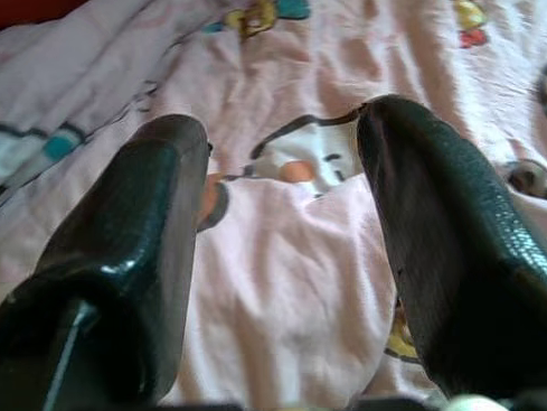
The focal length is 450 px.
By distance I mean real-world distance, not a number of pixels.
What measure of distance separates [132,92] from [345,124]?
22.8 centimetres

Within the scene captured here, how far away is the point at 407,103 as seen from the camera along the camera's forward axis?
0.085 meters

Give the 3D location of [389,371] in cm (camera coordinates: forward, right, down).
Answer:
(29.8, 7.7, 11.0)

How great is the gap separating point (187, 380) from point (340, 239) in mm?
133

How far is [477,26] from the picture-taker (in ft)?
1.759

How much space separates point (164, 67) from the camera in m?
0.494

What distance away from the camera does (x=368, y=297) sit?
300mm

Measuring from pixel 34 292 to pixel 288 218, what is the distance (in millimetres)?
262

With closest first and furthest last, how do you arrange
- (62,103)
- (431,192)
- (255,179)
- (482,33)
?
(431,192) → (255,179) → (62,103) → (482,33)

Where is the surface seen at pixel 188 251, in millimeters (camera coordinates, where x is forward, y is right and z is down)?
(78, -15, 8)

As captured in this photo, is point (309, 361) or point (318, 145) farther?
point (318, 145)

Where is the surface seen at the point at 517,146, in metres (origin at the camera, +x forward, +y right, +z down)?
(0.370, 0.205, -0.050)

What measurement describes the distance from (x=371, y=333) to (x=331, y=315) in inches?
1.17

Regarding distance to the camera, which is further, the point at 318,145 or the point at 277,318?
the point at 318,145

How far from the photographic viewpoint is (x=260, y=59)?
0.496 meters

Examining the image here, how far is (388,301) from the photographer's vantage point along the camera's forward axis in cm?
30.2

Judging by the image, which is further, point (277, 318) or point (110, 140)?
point (110, 140)

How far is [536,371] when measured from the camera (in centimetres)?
6.5

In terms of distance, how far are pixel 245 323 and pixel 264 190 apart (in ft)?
0.349

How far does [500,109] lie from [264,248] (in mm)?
318

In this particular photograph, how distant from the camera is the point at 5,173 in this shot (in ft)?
1.303

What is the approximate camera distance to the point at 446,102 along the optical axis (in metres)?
0.449

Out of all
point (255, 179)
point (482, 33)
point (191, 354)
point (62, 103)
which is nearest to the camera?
point (191, 354)
